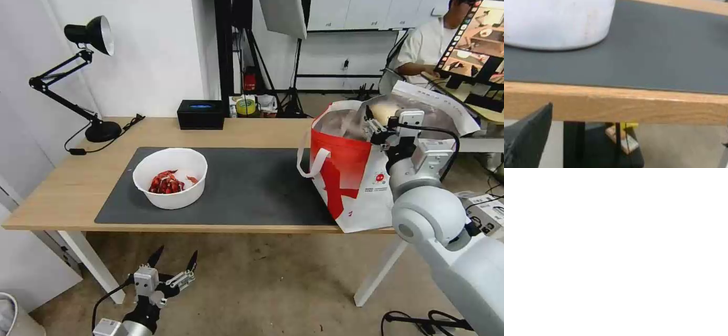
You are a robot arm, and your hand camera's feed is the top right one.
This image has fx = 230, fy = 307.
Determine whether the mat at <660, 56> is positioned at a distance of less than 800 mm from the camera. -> Yes.
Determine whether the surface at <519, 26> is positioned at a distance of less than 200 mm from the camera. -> No.
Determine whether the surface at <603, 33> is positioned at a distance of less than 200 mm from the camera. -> No.
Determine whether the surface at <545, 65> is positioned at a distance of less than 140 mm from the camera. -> No.
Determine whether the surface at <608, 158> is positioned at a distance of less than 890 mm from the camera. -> No.
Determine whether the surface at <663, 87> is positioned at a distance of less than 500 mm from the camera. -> Yes.
